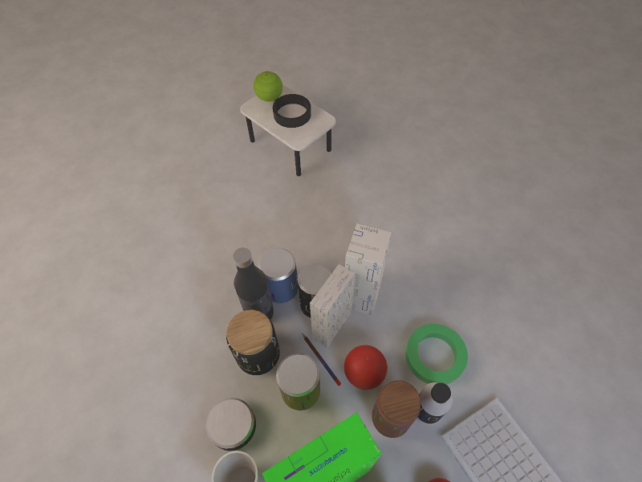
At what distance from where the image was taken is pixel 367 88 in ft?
4.367

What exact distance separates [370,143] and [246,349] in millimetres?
667

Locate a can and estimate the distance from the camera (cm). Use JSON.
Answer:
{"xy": [230, 424], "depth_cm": 80.8}

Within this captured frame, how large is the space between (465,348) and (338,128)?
0.667 m

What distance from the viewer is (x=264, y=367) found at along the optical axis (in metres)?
0.857

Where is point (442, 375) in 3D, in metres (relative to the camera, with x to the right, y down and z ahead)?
(0.227, 0.251, 0.861)

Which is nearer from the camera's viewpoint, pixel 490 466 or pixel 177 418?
pixel 490 466

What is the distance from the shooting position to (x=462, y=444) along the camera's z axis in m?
0.803

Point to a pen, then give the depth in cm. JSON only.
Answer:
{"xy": [322, 360], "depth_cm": 89.5}

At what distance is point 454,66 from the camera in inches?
54.38

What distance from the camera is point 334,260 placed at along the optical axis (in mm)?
1024

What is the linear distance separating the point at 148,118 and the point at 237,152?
0.290m

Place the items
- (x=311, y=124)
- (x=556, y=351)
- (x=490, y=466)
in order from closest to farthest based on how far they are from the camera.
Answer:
(x=490, y=466), (x=556, y=351), (x=311, y=124)

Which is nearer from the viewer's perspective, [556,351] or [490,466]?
[490,466]

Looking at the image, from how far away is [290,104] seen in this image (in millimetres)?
1139

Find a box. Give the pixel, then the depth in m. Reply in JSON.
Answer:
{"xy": [332, 305], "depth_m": 0.779}

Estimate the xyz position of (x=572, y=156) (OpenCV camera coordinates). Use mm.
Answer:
(647, -218, 1183)

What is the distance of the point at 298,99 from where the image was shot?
1125mm

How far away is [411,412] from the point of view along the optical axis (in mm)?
725

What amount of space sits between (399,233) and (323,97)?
0.497 meters
